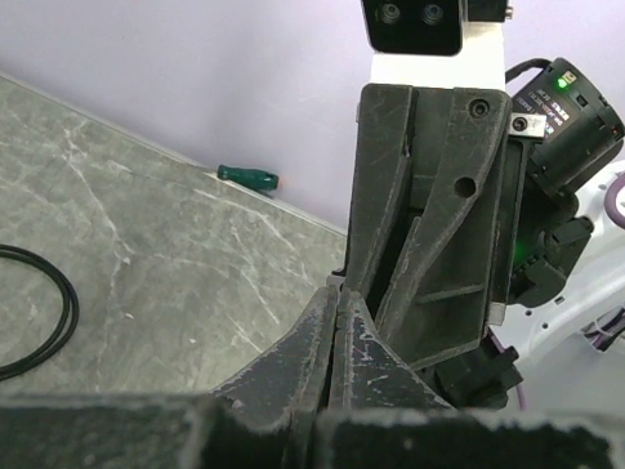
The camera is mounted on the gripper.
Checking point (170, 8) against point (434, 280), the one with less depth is point (434, 280).
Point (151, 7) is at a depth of 72.2 centimetres.
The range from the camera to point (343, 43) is 68.1 centimetres.
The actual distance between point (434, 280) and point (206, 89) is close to 63.5 centimetres.
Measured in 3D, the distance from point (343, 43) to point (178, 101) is 25.2 centimetres.
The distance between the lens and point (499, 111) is 20.2 centimetres.
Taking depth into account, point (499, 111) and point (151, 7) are 63.4 centimetres apart.
